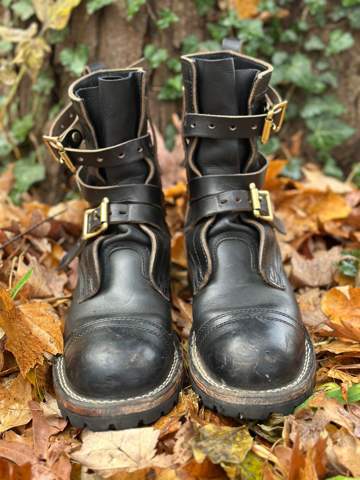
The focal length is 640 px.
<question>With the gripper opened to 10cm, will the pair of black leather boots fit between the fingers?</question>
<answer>No</answer>
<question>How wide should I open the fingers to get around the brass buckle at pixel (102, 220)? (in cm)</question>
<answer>2.6</answer>
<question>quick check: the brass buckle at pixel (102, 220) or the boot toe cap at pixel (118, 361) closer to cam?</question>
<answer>boot toe cap</answer>
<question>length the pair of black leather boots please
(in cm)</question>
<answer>32.9</answer>
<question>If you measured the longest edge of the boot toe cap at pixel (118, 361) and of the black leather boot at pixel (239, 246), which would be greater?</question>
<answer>black leather boot</answer>
